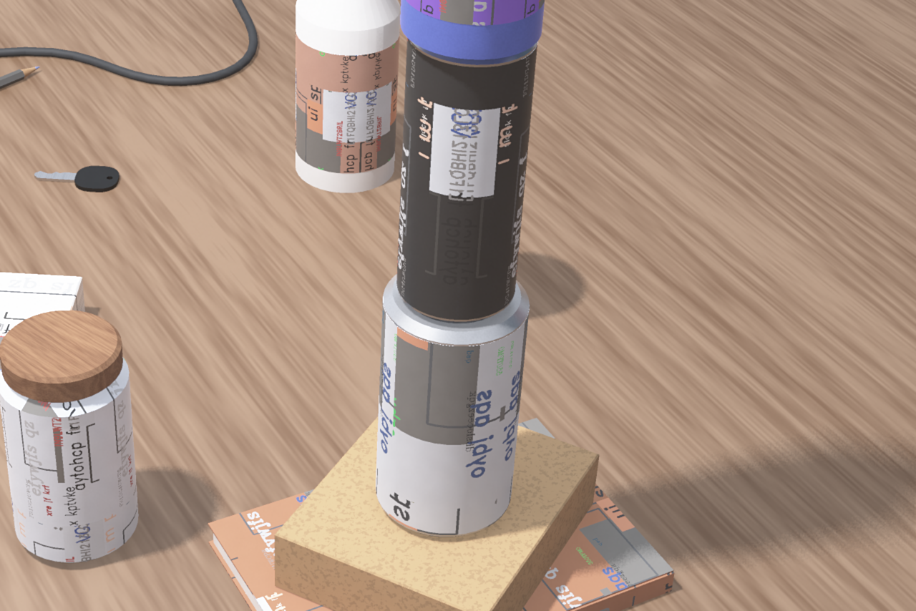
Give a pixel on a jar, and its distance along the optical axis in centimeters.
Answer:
(68,436), 84.5 centimeters

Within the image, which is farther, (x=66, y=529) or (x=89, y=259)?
(x=89, y=259)

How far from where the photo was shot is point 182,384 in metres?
1.019

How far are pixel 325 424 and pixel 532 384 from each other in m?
0.124

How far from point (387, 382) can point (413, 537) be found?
0.276 ft

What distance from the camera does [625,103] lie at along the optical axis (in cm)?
130.9

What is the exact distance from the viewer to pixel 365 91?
1149mm

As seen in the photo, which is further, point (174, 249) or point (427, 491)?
point (174, 249)

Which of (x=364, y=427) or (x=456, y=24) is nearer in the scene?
(x=456, y=24)

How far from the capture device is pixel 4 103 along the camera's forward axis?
126.0 cm

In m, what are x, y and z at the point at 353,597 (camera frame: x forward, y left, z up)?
(0.852, 0.049, -0.137)

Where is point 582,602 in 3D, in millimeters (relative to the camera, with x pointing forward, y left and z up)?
(878, -61, -144)

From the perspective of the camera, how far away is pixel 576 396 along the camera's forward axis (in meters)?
1.030

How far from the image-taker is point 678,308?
1106mm

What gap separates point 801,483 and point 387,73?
378 mm

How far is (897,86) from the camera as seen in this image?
135.2 centimetres

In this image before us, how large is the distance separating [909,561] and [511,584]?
0.230 meters

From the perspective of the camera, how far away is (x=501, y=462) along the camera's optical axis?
2.761ft
